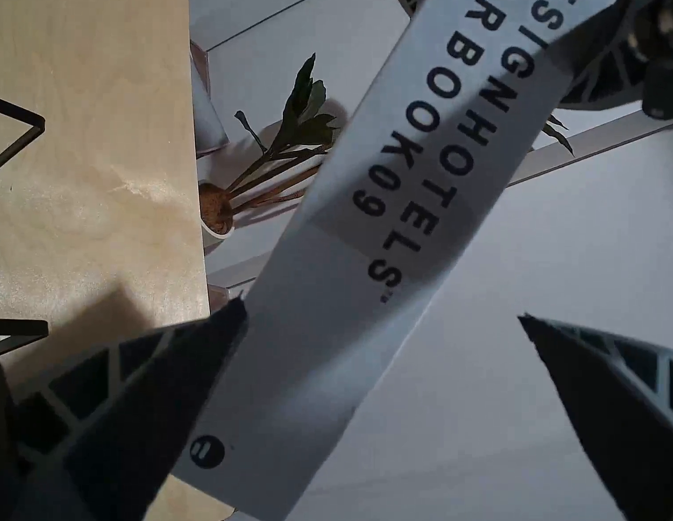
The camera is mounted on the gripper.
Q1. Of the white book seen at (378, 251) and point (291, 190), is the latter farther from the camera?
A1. yes

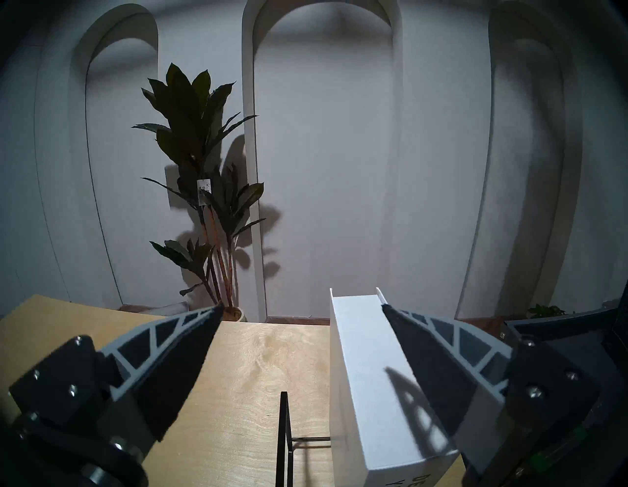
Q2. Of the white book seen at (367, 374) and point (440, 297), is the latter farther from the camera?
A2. yes

